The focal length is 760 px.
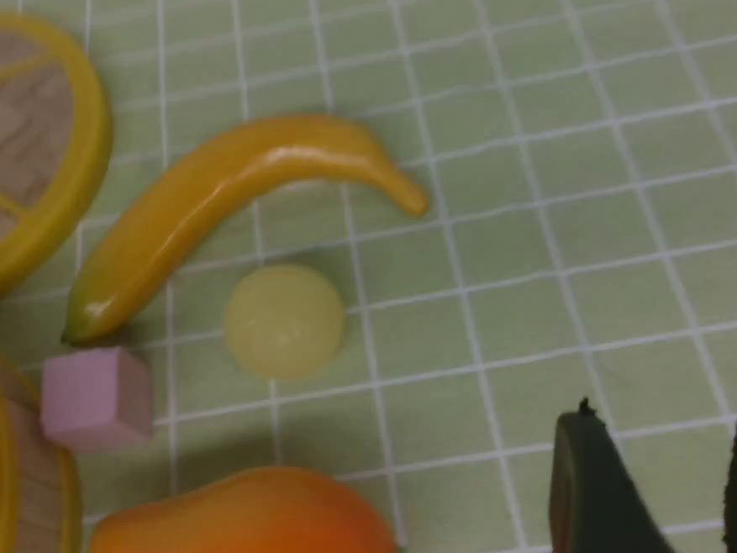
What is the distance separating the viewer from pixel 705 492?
304mm

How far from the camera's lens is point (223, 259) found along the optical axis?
0.39m

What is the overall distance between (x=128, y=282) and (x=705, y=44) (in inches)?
12.55

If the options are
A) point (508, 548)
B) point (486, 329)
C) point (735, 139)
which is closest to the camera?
point (508, 548)

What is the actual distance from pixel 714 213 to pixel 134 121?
31.2cm

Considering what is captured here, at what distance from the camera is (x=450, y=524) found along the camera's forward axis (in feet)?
1.02

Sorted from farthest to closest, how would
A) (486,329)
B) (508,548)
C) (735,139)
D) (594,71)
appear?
(594,71)
(735,139)
(486,329)
(508,548)

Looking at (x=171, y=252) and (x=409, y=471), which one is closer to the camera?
(x=409, y=471)

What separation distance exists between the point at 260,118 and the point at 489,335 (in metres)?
0.16

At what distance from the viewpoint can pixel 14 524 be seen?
0.28 meters

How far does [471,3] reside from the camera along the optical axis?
0.44 m

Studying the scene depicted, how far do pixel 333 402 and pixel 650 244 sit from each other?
16.4cm

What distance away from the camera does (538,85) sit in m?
0.41

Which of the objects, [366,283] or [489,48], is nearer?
[366,283]

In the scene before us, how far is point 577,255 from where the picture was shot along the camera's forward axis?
1.177 ft

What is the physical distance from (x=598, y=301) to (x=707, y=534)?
10.5cm

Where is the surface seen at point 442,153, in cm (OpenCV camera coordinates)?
(3.8, -6.4, 39.6)

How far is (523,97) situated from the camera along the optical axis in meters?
0.41

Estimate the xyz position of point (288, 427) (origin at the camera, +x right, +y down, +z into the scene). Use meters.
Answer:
(-0.036, 0.068, 0.340)

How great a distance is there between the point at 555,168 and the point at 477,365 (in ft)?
0.37

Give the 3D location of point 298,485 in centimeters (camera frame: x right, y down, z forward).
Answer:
(-2.6, 7.7, 28.0)

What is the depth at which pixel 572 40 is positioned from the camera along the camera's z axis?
0.42 meters

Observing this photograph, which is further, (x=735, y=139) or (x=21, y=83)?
(x=21, y=83)
